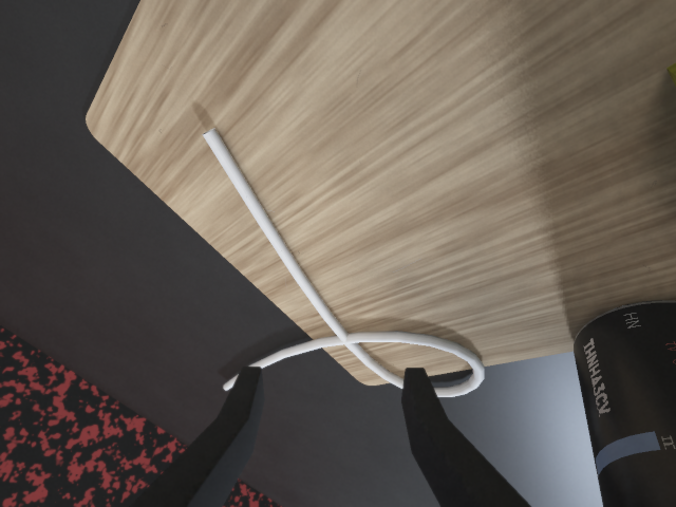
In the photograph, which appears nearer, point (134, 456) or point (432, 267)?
point (432, 267)

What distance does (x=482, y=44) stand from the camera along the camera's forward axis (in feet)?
0.323

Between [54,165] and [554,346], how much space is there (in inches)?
10.27

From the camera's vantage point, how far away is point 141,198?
0.608 ft

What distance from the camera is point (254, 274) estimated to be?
0.194 metres

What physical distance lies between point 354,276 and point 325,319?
34 millimetres

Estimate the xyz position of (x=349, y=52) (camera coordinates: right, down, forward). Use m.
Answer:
(0.003, -0.061, 0.110)

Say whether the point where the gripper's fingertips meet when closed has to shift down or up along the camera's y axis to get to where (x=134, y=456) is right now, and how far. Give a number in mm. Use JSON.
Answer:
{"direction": "down", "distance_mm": 204}

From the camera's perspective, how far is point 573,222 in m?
0.122

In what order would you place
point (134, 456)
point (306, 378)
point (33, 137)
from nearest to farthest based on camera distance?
point (33, 137) → point (306, 378) → point (134, 456)

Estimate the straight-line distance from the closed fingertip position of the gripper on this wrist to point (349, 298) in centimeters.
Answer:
8.9

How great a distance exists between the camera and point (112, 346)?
329 mm

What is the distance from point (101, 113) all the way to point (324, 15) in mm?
110

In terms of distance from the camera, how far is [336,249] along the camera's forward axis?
0.538 feet

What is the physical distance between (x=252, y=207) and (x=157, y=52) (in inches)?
2.54

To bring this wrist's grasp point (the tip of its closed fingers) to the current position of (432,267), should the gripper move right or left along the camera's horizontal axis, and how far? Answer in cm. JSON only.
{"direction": "right", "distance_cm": 4.1}

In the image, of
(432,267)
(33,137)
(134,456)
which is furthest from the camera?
(134,456)

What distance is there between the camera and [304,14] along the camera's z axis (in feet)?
0.351

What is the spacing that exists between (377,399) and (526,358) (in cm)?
10.6

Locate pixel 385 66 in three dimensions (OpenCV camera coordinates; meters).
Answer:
(0.014, -0.056, 0.109)

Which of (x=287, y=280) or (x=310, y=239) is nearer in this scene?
(x=310, y=239)

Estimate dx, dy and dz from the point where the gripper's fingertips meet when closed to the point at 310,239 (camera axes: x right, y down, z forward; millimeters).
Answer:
(-11, -41, 70)

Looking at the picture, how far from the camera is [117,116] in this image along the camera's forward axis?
154mm

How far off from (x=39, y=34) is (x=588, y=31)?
0.188 m

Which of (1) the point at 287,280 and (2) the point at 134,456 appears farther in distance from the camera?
(2) the point at 134,456

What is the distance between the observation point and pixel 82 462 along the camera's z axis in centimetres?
39.3

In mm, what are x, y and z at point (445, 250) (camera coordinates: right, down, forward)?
(43, -1, 146)
